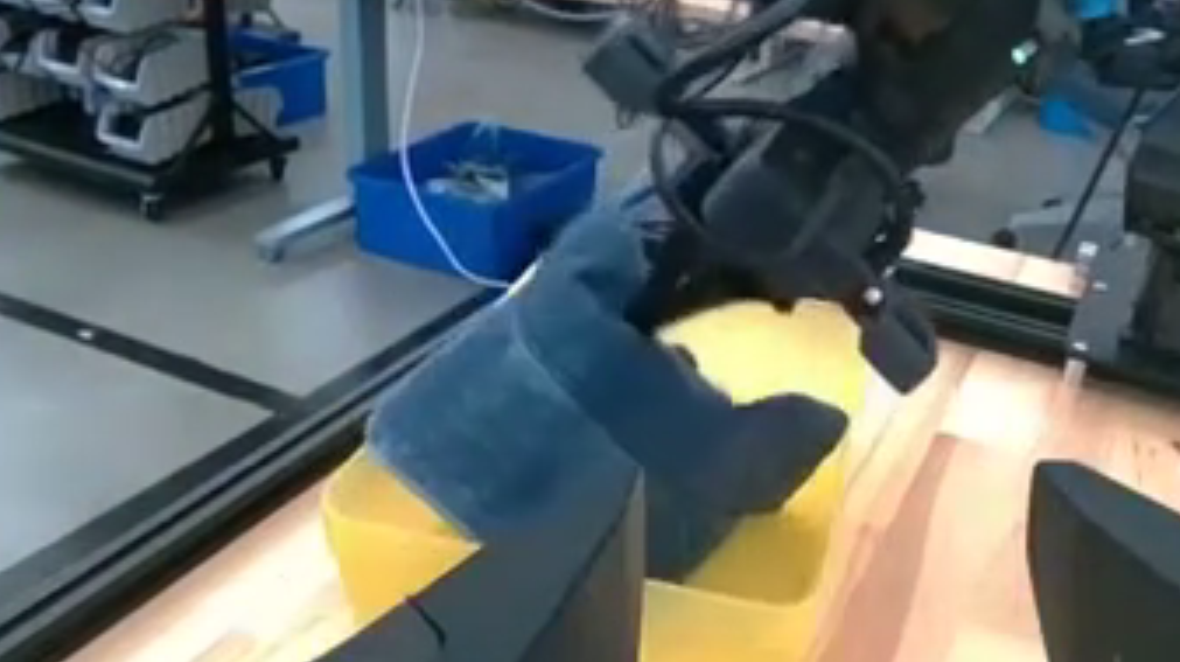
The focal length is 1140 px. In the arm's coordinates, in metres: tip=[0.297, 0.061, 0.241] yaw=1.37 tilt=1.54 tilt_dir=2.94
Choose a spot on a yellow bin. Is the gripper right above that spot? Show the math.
Yellow bin: at (726, 632)
Spot straight below the gripper: below the picture
Gap right in the picture ~ 0.007 m
Gap up in the picture ~ 0.228 m
Picture right, in the arm's axes = (cos(yaw), sin(yaw)) = (cos(1.37), sin(1.37)) = (0.199, 0.980)
Picture up, in the arm's axes = (-sin(yaw), cos(yaw)) = (-0.980, 0.199)
Move = gap right * picture right + gap up * picture up = 0.007 * (0.199, 0.980) + 0.228 * (-0.980, 0.199) = (-0.222, 0.052) m
Target = tip + move = (0.297, 0.061) + (-0.222, 0.052) = (0.075, 0.113) m
Distance to move = sqrt((-0.222)**2 + 0.052**2) = 0.228 m
Lined up (within 0.02 m)? 0.228 >= 0.02, so no
